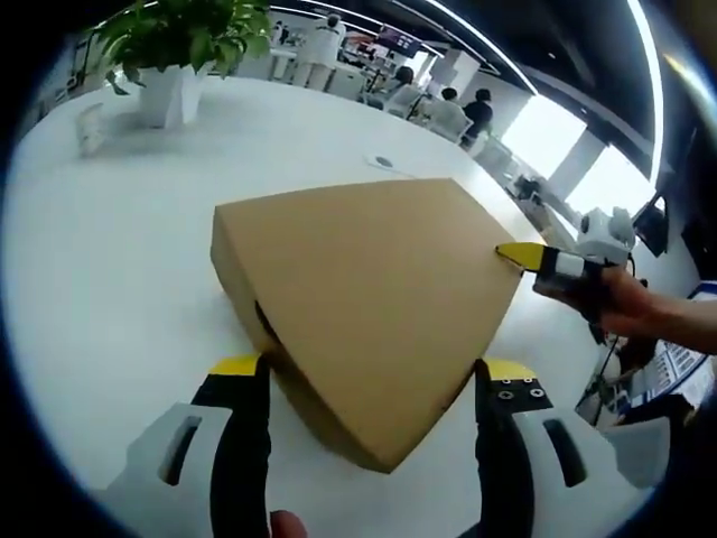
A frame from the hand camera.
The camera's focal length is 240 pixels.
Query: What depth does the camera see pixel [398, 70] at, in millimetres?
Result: 2167 mm
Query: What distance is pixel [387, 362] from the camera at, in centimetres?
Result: 9.4 cm
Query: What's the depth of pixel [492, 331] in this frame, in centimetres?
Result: 13.5 cm
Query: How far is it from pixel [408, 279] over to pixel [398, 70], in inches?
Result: 121.6 in
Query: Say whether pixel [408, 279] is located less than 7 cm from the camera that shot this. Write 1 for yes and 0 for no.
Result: 0
